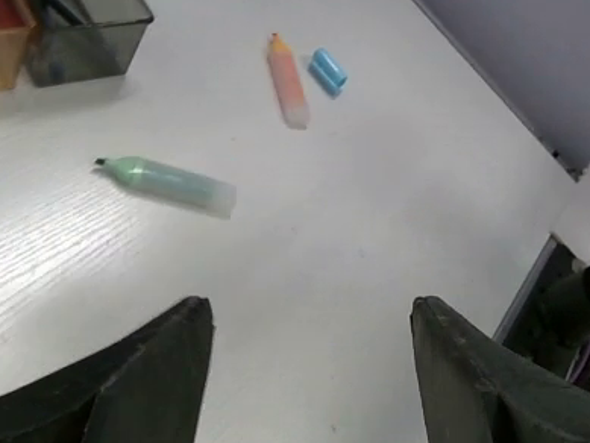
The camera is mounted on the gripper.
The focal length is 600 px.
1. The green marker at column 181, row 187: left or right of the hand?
left
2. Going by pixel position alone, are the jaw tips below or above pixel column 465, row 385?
above
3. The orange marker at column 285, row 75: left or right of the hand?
left
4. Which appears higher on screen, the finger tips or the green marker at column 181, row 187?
the green marker at column 181, row 187
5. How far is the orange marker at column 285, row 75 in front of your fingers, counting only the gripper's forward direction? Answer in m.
0.386
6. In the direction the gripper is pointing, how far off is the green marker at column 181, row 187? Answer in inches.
8.8
